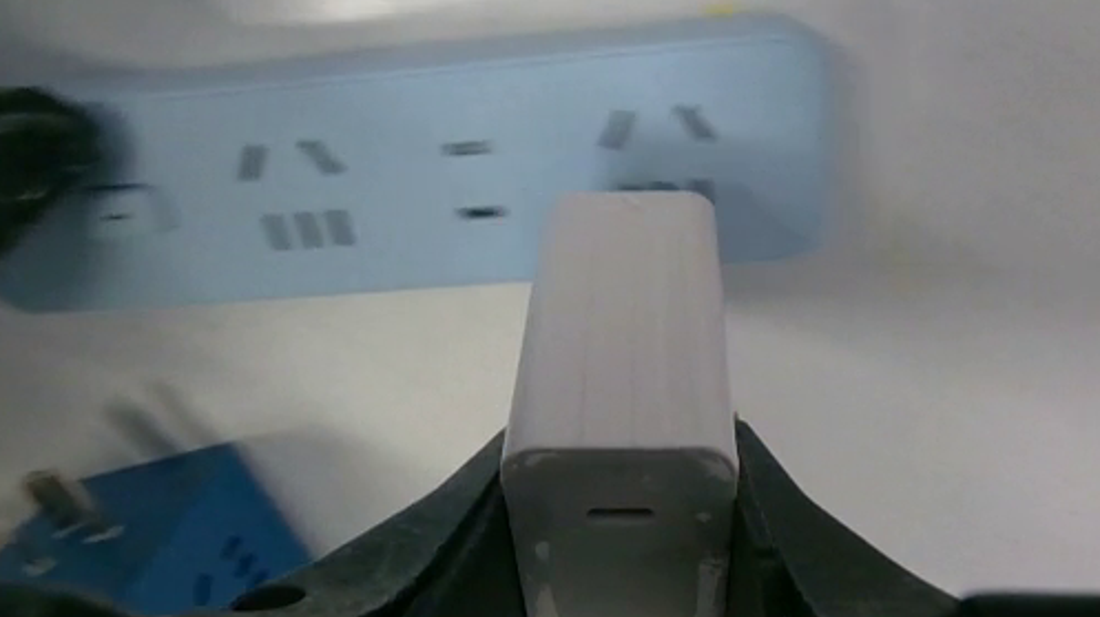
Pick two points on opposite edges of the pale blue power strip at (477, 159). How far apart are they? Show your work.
Actual size ≈ 14.2 cm
Edges: (78, 192), (832, 131)
Size in the image = sqrt((832 - 78)^2 + (192 - 131)^2) = 756 px
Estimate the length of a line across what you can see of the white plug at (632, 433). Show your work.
Actual size ≈ 2.7 cm
Edges: (507, 433), (733, 433)
Size in the image = 733 - 507 = 226 px
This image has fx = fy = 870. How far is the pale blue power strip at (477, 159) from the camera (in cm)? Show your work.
Depth = focal length * actual size / size in the image = 870 * 14.2 / 756 = 16.3 cm
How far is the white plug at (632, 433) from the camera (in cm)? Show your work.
Depth = focal length * actual size / size in the image = 870 * 2.7 / 226 = 10.4 cm
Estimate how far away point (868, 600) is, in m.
0.073
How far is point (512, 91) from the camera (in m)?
0.153
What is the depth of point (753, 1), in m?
0.169
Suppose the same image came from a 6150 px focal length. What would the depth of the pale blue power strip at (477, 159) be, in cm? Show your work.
Depth = focal length * actual size / size in the image = 6150 * 14.2 / 756 = 115.5 cm
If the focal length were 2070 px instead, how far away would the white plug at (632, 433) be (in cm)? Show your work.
Depth = focal length * actual size / size in the image = 2070 * 2.7 / 226 = 24.7 cm
